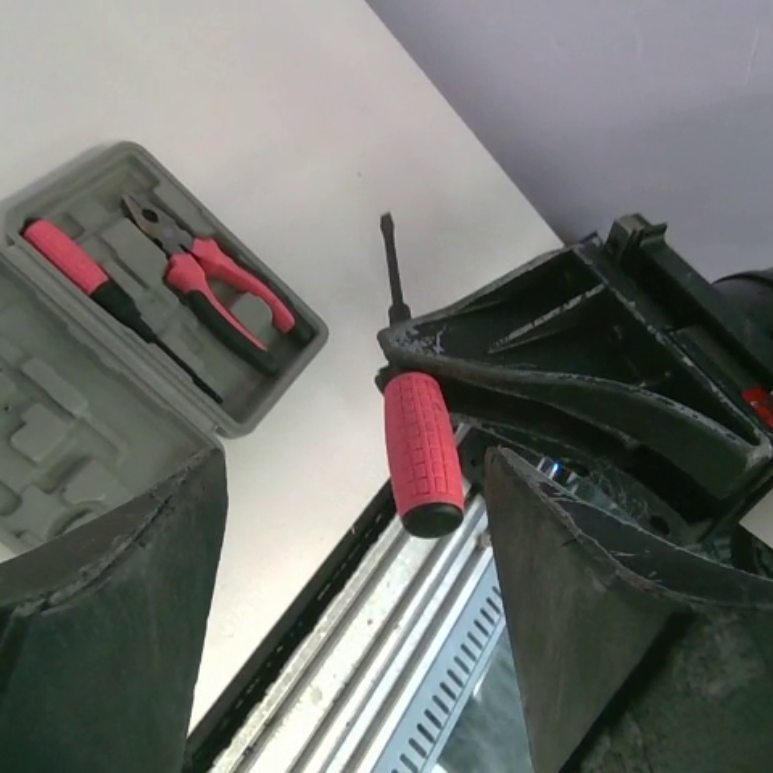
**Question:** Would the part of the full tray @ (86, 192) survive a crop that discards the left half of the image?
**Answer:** no

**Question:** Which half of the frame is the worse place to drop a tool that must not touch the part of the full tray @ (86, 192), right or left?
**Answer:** left

